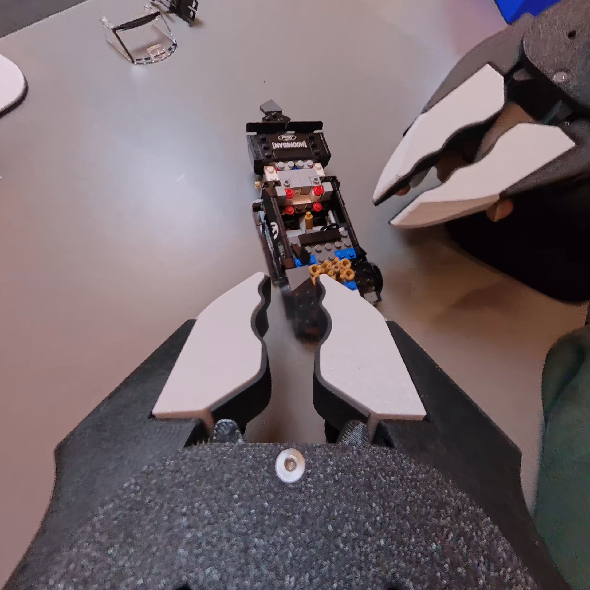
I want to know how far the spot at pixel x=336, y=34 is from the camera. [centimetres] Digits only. 28.9
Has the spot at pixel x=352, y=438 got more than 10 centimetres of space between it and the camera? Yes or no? no
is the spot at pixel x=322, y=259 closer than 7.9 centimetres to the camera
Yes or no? no
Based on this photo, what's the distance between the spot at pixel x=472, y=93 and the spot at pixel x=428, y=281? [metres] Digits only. 0.132
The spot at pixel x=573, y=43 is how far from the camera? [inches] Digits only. 5.0
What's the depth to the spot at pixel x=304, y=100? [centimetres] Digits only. 25.0
